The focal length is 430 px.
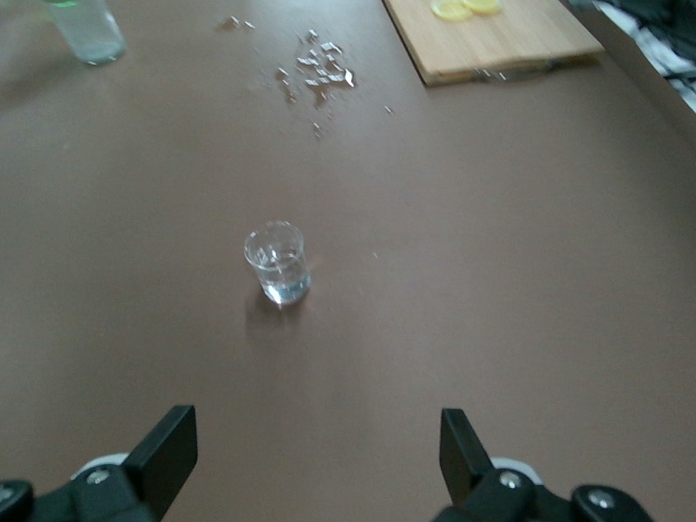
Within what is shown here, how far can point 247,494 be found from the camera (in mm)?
296

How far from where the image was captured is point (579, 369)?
1.090ft

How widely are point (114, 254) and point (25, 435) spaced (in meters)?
0.172

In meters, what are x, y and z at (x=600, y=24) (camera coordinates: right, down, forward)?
(0.365, -0.343, 0.608)

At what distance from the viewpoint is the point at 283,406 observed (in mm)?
329

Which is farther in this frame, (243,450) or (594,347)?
(594,347)

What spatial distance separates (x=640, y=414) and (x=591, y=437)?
4.4 centimetres

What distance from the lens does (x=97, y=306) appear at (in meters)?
0.389

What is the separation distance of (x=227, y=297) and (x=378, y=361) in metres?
0.150

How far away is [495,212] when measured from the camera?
0.424m

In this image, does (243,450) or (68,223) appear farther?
(68,223)

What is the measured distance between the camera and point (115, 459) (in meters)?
0.313

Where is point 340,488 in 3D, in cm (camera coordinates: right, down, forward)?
(-0.5, 16.0, 29.4)

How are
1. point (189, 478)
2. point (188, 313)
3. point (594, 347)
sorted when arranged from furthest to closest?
point (188, 313) > point (594, 347) > point (189, 478)

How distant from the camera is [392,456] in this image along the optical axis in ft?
0.999

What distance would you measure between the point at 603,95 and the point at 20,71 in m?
0.808

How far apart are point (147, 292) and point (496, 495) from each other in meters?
0.371

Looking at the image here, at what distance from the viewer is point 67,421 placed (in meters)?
0.331

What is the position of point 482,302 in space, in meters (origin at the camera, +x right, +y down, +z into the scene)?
(0.117, 0.036, 0.370)

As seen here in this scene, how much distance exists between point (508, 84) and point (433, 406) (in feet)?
1.396

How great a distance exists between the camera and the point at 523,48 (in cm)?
55.4

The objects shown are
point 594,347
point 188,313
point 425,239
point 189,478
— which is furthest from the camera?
point 425,239
